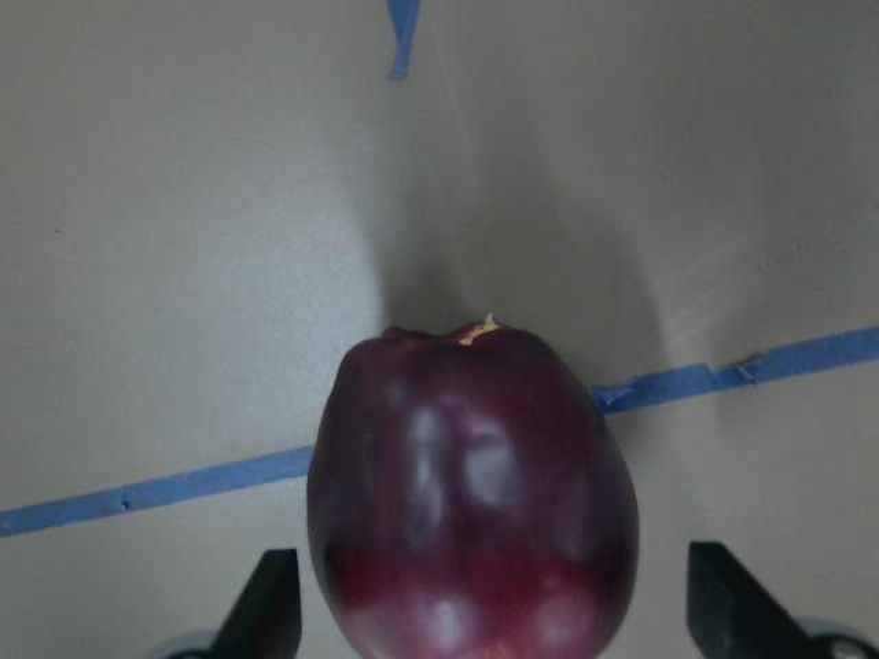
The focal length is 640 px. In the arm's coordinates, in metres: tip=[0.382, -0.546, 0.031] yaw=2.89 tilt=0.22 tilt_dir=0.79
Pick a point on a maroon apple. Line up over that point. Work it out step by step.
Maroon apple: at (474, 511)
Where the gripper would land: (494, 479)
Gap right in the picture ≈ -0.002 m
Gap up in the picture ≈ 0.032 m (measured parallel to the ground, though from here the point appears below the landing spot)
Picture right, in the arm's axes = (cos(yaw), sin(yaw)) = (cos(2.89), sin(2.89)) = (-0.969, 0.249)
Picture up, in the arm's axes = (-sin(yaw), cos(yaw)) = (-0.249, -0.969)
Move = gap right × picture right + gap up × picture up = -0.002 × (-0.969, 0.249) + 0.032 × (-0.249, -0.969) = (-0.006, -0.032) m
New position = tip + move = (0.382, -0.546) + (-0.006, -0.032) = (0.376, -0.578) m
Distance to move = √((-0.006)² + (-0.032)²) = 0.033 m
Lined up already (within 0.02 m)? 0.033 ≥ 0.02, so no
